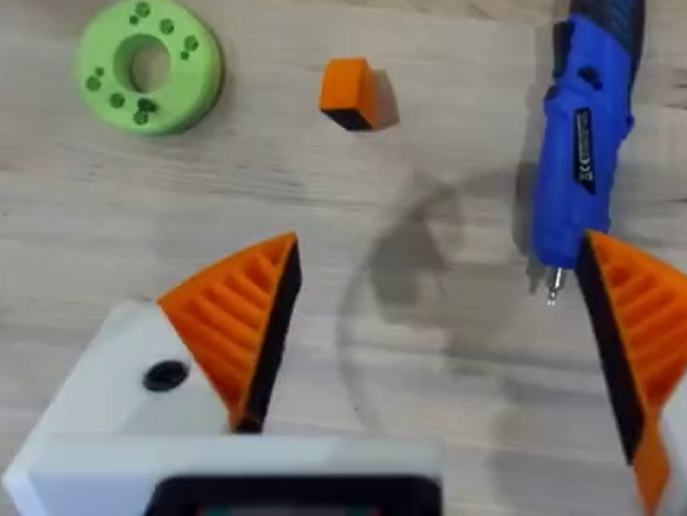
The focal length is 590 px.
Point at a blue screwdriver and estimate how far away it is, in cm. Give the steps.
Pixel: (599, 37)
Edges: (545, 116), (632, 127)
Size in the image = √((632 − 545)² + (127 − 116)²) = 88 px
True size ≈ 5.3 cm
Depth = focal length × true size ÷ size in the image = 590 × 5.3 ÷ 88 = 35.5 cm
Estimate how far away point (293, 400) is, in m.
0.396
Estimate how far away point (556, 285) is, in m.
0.377
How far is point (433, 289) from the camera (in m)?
0.392
